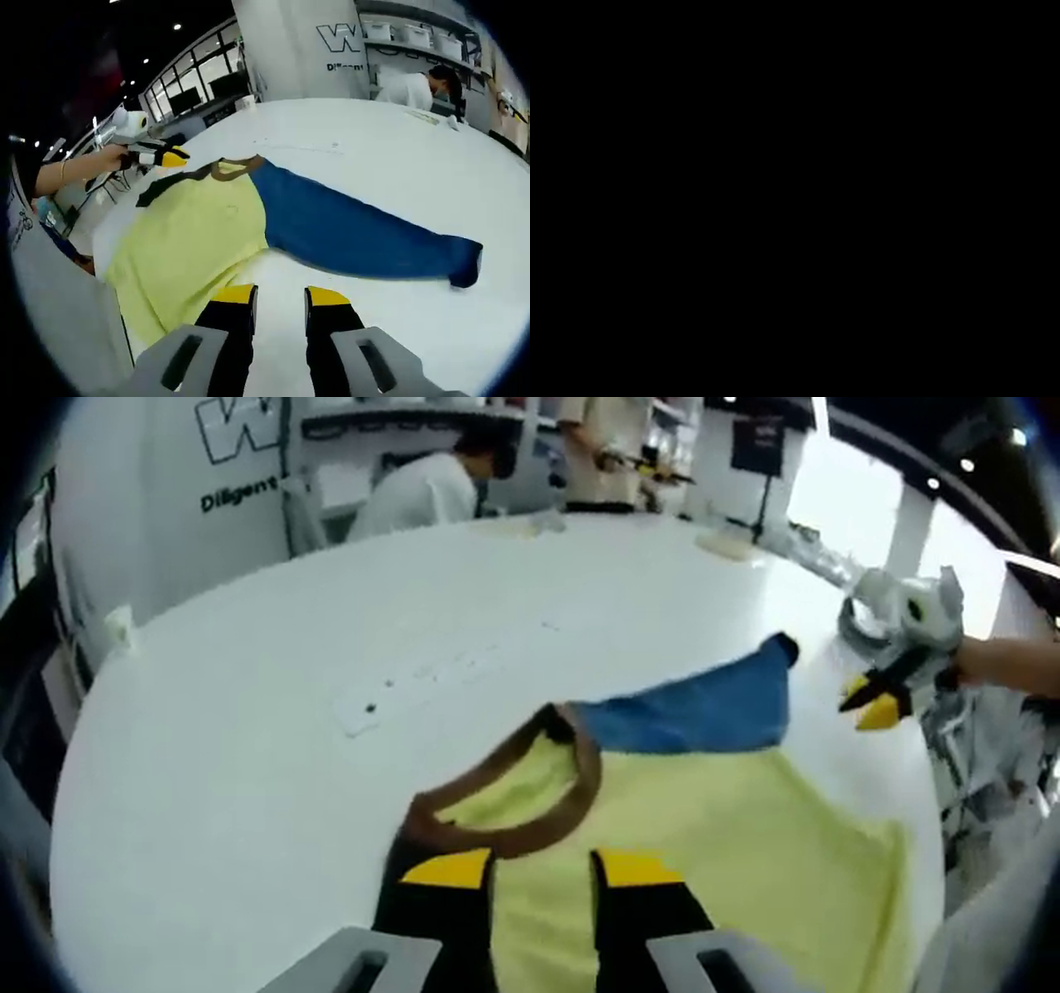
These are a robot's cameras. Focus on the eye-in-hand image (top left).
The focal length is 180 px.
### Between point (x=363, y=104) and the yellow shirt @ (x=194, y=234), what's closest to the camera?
yellow shirt @ (x=194, y=234)

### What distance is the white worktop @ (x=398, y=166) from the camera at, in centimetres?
27.8

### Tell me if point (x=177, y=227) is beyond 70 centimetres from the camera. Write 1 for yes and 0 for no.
0

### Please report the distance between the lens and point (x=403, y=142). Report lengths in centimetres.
33.8

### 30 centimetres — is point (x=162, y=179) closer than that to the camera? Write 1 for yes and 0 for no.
0

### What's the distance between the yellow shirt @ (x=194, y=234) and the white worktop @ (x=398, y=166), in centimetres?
39.4

